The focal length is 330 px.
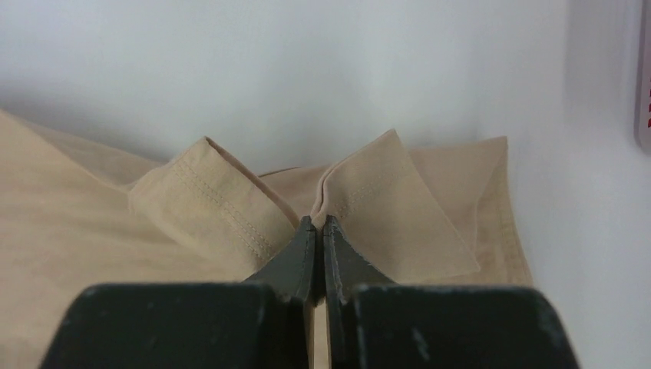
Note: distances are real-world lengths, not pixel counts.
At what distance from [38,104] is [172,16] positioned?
12.9 cm

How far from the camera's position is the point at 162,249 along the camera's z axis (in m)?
0.239

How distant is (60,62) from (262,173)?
0.196 meters

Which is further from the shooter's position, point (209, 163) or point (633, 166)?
point (633, 166)

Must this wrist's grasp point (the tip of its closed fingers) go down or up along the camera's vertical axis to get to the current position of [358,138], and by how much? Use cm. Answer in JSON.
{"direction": "up", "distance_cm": 5.2}

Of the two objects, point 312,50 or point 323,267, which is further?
point 312,50

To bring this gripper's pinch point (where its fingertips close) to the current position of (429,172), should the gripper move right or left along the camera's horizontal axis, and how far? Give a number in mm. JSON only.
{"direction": "right", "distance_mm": 74}

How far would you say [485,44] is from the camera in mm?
246

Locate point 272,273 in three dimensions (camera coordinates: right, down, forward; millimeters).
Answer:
(-13, 22, 83)

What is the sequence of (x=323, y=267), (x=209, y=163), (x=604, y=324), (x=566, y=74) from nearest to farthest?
(x=323, y=267)
(x=209, y=163)
(x=604, y=324)
(x=566, y=74)

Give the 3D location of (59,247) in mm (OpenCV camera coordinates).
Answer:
(-198, 46, 246)

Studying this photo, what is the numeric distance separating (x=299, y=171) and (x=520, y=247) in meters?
0.160

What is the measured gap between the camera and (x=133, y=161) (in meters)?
0.240

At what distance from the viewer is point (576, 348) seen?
21.6 centimetres

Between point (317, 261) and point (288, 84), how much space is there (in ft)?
0.609

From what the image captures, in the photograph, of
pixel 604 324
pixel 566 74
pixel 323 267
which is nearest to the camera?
pixel 323 267

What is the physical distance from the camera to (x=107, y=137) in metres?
0.257

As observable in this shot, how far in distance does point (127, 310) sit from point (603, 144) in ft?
0.973

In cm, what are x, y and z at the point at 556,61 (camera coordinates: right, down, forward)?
(17.1, -9.1, 24.1)

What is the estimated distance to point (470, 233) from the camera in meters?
0.227

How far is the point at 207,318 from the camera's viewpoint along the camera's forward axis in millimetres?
32

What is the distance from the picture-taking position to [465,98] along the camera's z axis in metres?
0.242

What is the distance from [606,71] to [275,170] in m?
0.250

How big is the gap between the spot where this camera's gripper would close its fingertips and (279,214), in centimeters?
2.0

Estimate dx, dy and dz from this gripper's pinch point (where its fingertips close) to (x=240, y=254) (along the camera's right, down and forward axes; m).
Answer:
(-0.037, 0.014, 0.001)

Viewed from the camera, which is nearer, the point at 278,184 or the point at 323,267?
the point at 323,267

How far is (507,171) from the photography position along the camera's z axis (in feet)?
0.765
